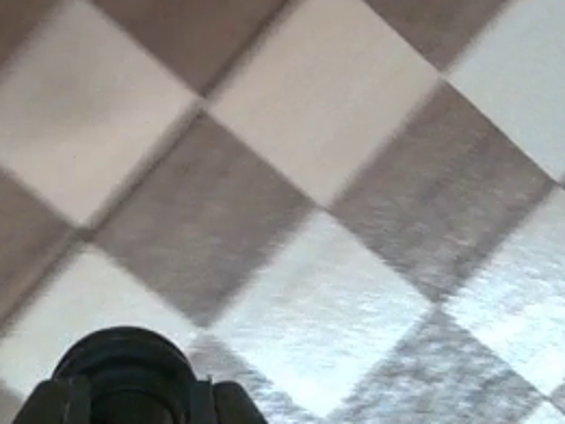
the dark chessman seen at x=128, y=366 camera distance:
4.0 in
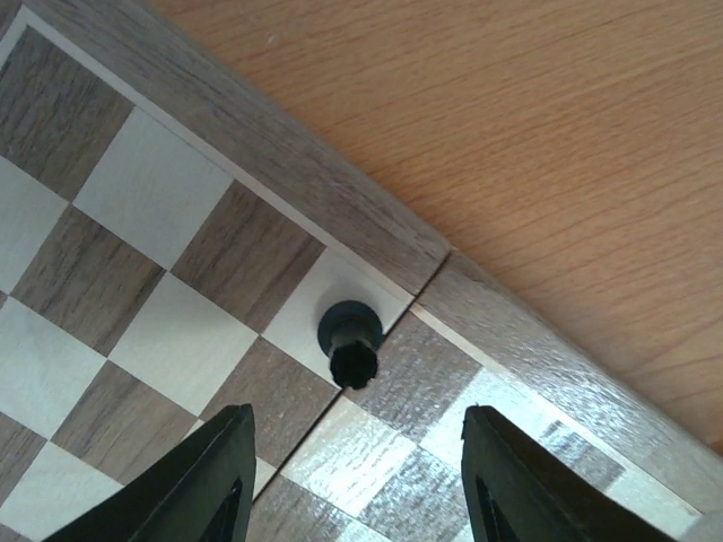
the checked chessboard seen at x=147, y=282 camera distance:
4.6 in
